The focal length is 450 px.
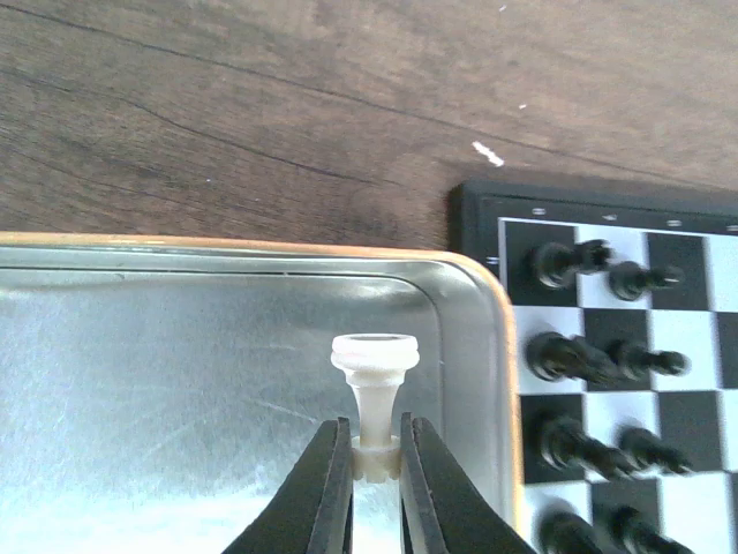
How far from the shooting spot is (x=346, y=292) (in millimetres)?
166

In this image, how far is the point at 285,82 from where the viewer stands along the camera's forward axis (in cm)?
17.2

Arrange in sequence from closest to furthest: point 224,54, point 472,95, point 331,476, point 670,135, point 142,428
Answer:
1. point 331,476
2. point 142,428
3. point 224,54
4. point 472,95
5. point 670,135

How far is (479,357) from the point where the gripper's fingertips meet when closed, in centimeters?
5.3

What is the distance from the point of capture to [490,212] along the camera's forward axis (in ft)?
0.547

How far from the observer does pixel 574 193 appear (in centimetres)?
17.7

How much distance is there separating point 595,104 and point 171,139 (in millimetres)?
181

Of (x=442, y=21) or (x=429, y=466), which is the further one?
(x=442, y=21)

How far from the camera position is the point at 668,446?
15.8 cm

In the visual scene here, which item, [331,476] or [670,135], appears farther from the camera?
[670,135]

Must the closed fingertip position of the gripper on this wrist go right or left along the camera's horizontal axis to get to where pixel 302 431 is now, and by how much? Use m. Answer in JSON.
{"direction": "left", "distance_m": 0.025}

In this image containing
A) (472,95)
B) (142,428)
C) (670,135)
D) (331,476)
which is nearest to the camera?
(331,476)

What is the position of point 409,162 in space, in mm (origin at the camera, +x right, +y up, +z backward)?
(14, 47, -180)

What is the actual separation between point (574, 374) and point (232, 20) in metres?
0.179

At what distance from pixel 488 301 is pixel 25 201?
0.151 m

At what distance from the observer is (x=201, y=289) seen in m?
0.155

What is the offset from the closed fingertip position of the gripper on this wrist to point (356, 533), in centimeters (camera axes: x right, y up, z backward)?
(-0.6, -5.4, -6.2)

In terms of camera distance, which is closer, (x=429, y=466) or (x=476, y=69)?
(x=429, y=466)

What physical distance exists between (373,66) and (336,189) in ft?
0.179

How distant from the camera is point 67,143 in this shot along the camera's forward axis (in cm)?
15.2

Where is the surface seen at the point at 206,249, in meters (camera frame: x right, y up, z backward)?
(-0.040, 0.007, -0.108)

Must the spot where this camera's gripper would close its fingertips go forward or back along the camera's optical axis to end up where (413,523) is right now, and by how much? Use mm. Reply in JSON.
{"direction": "back", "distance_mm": 30}

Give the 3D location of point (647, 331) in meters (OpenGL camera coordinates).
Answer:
(0.108, -0.020, -0.176)

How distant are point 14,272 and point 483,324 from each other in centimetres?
14.7

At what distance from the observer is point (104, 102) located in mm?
157

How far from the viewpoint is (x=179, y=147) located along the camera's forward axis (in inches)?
6.32
